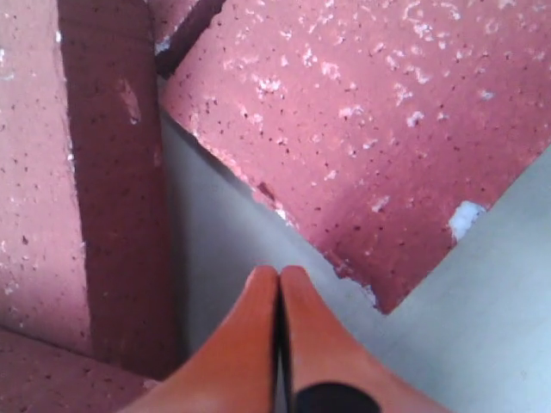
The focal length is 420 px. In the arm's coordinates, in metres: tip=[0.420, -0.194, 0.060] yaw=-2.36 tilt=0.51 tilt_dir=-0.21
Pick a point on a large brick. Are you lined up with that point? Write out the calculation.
Large brick: pixel (45, 379)
Spot straight below the gripper: (325, 268)
Error right in the image ≈ -0.064 m
Error up in the image ≈ -0.023 m
Image right, in the arm's axes = (cos(yaw), sin(yaw)) = (cos(-2.36), sin(-2.36)) = (-0.710, -0.704)
Image up, in the arm's axes = (-sin(yaw), cos(yaw)) = (0.704, -0.710)
Move = error right × image right + error up × image up = -0.064 × (-0.710, -0.704) + (-0.023) × (0.704, -0.710) = (0.029, 0.061) m
Goal = tip + move = (0.420, -0.194) + (0.029, 0.061) = (0.449, -0.133) m
Length of the move = √(0.029² + 0.061²) = 0.068 m
Lined up (within 0.02 m)? 0.068 ≥ 0.02, so no
